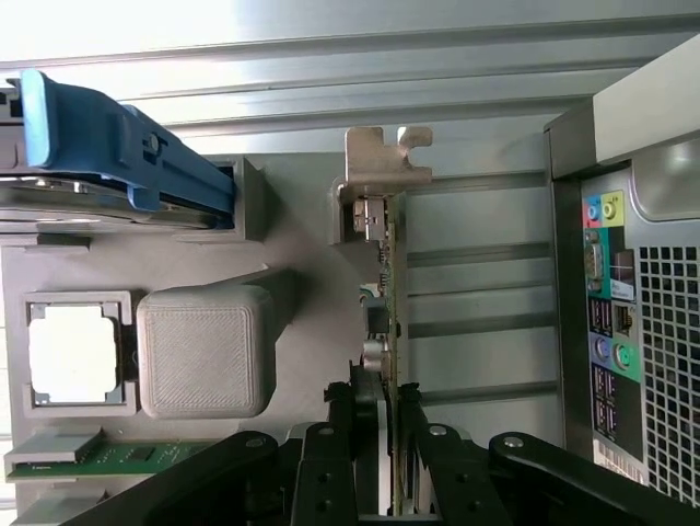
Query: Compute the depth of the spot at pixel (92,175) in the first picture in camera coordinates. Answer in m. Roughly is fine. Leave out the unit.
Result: 0.09
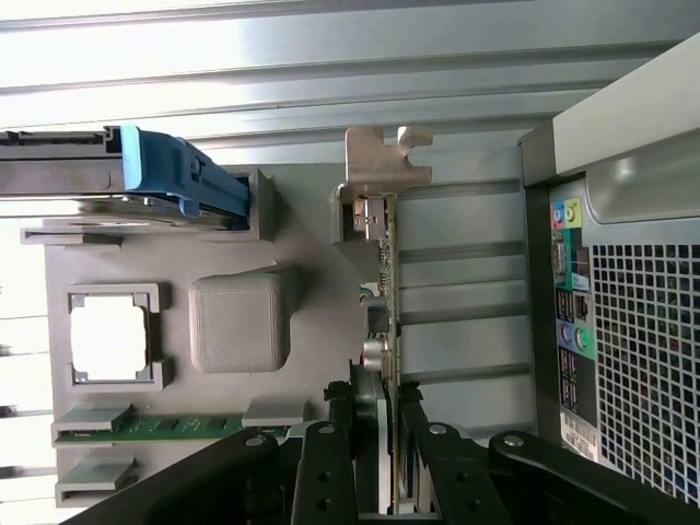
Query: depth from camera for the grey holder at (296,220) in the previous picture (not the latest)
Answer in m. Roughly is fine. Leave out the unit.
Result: 0.23
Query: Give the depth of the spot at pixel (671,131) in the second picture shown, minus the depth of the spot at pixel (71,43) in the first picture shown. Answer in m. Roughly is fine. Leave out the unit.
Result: -0.09
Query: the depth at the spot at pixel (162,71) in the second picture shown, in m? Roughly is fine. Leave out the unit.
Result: 0.27
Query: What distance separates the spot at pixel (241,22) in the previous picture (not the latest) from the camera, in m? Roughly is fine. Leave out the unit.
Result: 0.23
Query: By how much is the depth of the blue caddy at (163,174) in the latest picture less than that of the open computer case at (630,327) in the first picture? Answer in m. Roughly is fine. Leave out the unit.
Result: 0.08
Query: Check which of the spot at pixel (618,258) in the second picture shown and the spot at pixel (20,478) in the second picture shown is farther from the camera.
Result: spot at pixel (20,478) in the second picture shown
